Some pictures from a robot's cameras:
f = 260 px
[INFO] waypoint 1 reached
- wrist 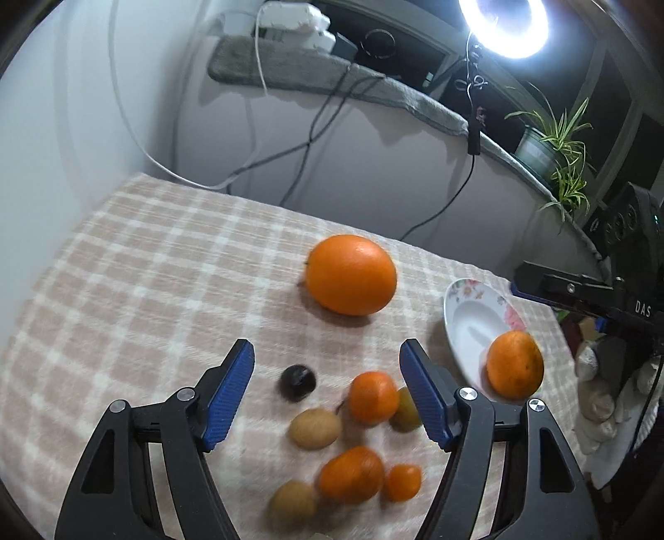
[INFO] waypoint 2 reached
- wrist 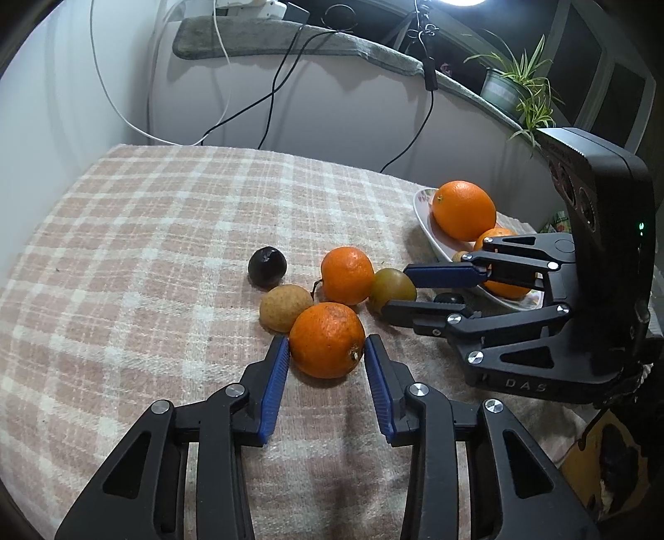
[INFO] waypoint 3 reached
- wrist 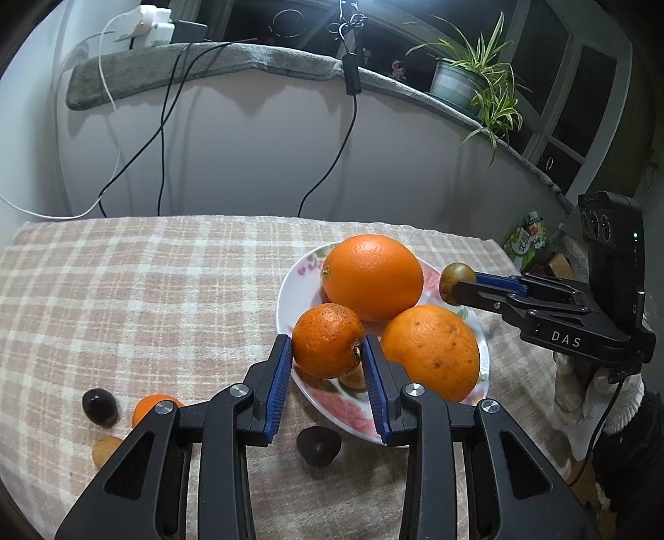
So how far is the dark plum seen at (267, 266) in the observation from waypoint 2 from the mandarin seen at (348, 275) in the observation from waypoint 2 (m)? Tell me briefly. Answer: About 0.049 metres apart.
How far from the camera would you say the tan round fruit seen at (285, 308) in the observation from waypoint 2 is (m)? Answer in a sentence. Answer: I'd say 0.131 metres.
